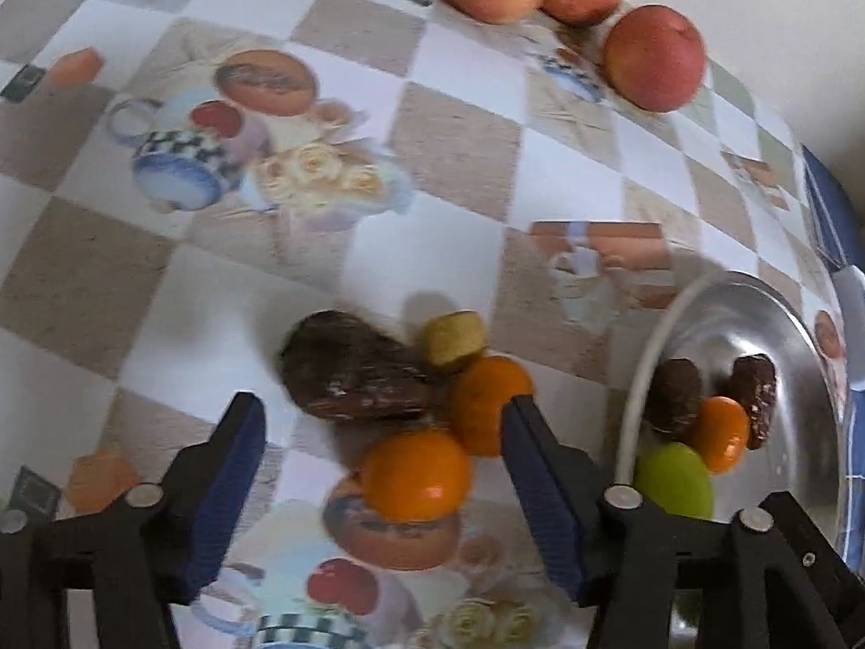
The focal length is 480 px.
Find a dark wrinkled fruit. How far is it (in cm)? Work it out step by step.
Pixel: (341, 368)
Edge pixels: (280, 365), (424, 365)
Apparent size = 424 − 280 = 144 px
Actual size ≈ 4.5 cm
Depth = focal length × actual size / apparent size = 480 × 4.5 / 144 = 15.0 cm
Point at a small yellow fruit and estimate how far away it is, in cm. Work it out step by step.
Pixel: (454, 339)
Edge pixels: (446, 314), (462, 366)
Apparent size = √((462 − 446)² + (366 − 314)²) = 54 px
Actual size ≈ 2.0 cm
Depth = focal length × actual size / apparent size = 480 × 2.0 / 54 = 17.8 cm
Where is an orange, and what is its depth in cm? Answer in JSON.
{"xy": [415, 477], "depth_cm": 13.9}
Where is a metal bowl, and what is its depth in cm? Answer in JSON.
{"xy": [724, 318], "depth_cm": 22.3}
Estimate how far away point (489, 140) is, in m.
0.235
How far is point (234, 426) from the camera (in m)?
0.095
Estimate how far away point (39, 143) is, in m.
0.179
